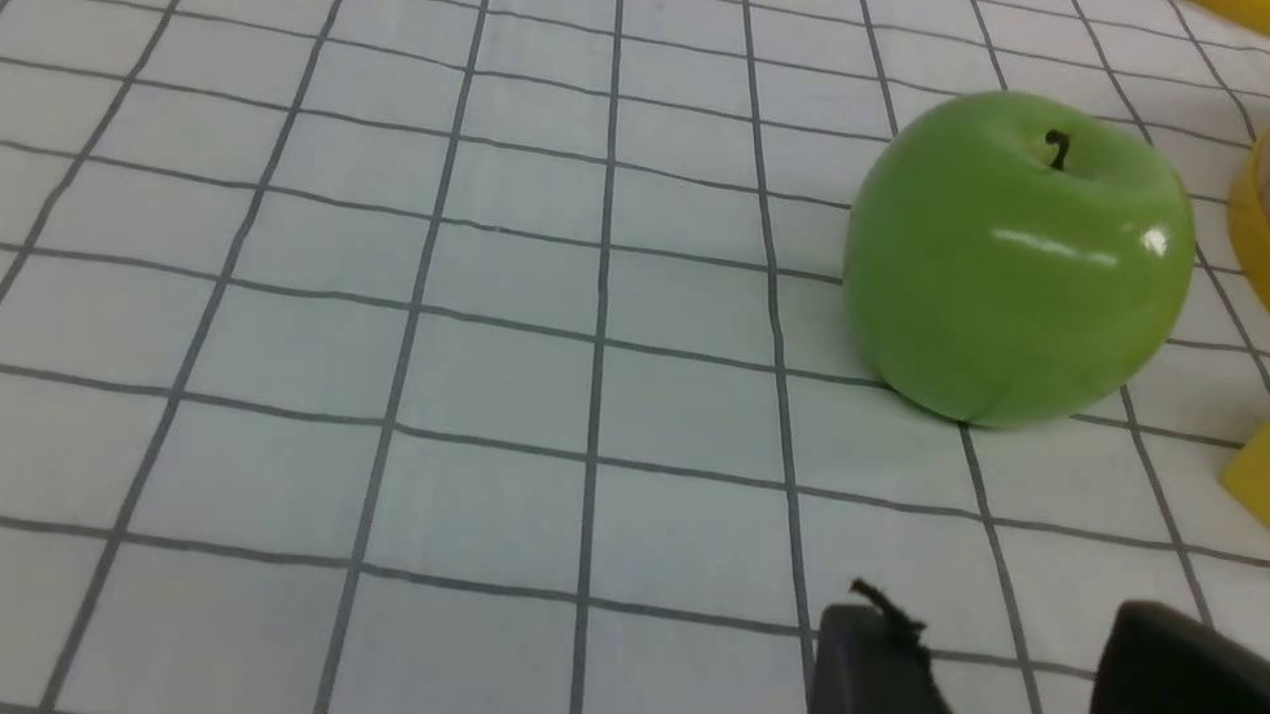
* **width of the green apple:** 77 mm
